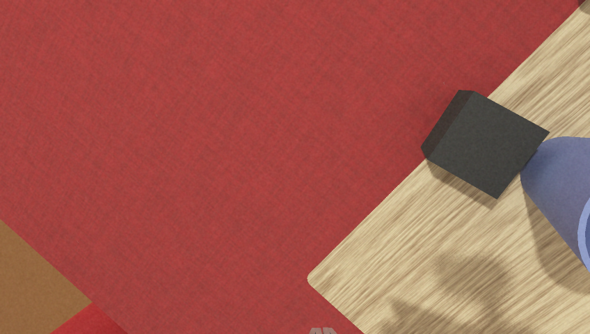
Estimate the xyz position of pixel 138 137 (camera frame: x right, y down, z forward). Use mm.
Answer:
(-149, -28, 345)

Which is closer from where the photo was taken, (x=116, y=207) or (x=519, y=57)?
(x=519, y=57)

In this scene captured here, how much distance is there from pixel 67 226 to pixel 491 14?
442mm

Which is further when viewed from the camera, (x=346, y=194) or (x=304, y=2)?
(x=346, y=194)

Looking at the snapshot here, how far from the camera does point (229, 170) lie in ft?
1.084

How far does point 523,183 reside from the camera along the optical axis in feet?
0.870

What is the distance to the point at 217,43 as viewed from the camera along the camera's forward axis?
1.008 feet

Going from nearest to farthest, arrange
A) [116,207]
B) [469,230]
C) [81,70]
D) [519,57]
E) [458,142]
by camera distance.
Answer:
[458,142] → [519,57] → [469,230] → [81,70] → [116,207]

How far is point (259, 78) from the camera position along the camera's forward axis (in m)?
0.305

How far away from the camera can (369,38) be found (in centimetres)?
27.8

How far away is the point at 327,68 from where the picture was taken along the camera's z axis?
29.0 cm

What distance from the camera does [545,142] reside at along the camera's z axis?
0.849 feet

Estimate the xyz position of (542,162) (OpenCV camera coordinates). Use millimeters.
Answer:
(161, -3, 235)

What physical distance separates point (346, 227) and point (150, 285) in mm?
219

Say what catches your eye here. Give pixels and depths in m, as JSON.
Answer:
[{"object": "cube", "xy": [482, 142], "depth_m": 0.228}]

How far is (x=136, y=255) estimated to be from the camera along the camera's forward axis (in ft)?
1.235

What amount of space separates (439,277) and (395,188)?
8.5cm

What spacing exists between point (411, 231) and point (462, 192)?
5.1cm
